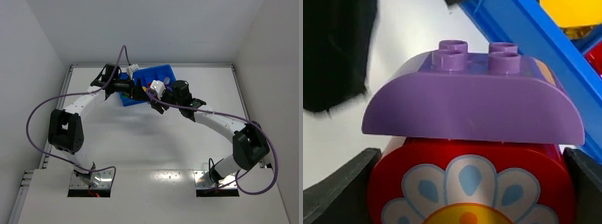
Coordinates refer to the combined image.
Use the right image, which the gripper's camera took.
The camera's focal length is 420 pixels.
> Work out how far the purple rounded brick located at column 471, row 96 is from the camera's viewpoint. (in millimetres) Answer in JSON.
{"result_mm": 112}
> Can u tell how long the purple rounded brick located at column 471, row 96 is
(in millimetres) Answer in JSON.
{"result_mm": 50}
